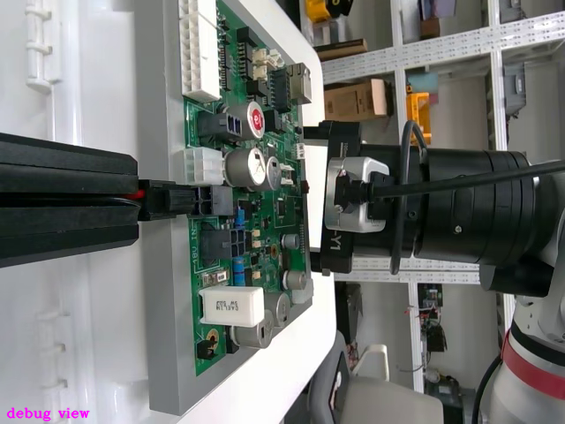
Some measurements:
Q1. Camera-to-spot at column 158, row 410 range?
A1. About 0.131 meters

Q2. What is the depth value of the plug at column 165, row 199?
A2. About 0.116 meters

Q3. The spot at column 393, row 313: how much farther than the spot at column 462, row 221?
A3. About 2.541 meters

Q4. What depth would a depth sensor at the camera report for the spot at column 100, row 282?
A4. About 0.148 meters

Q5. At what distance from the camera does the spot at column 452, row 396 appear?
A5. About 2.643 meters

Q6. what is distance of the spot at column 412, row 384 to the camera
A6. About 2.752 meters

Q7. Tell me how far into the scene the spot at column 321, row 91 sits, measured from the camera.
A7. About 0.895 meters

